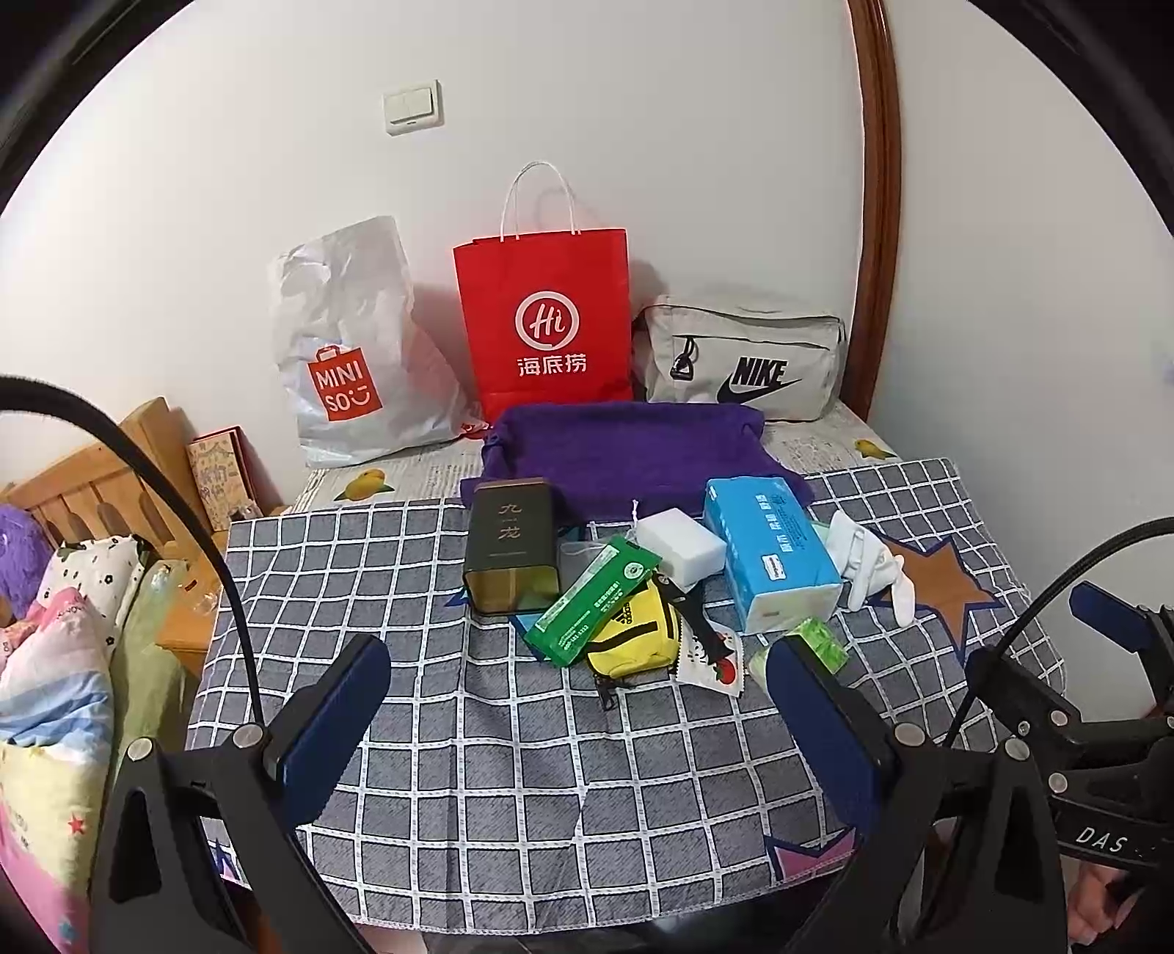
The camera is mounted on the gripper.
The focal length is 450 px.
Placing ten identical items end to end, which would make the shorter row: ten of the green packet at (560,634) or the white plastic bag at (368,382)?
The green packet.
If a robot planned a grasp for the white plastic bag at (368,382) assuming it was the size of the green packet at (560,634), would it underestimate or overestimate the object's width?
Underestimate.
